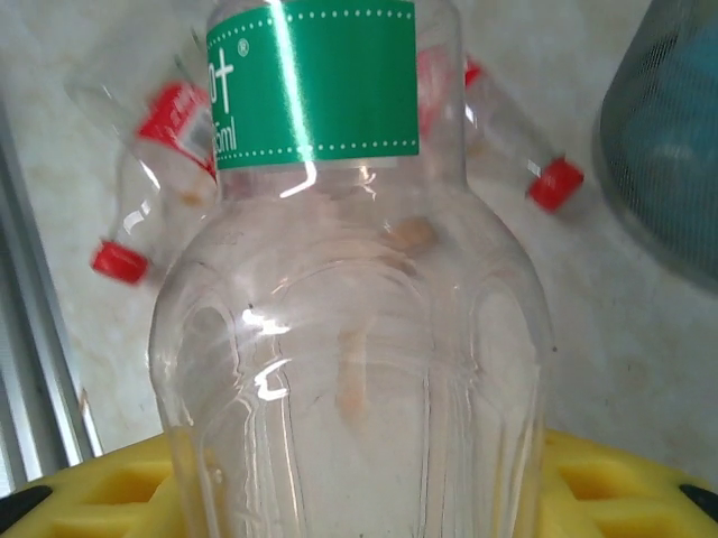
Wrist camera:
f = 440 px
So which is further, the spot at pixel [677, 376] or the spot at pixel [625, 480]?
spot at pixel [677, 376]
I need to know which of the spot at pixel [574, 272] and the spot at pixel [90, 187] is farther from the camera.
spot at pixel [90, 187]
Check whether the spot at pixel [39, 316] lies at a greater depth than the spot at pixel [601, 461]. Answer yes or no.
yes
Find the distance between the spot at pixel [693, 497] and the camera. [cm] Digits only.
6.1
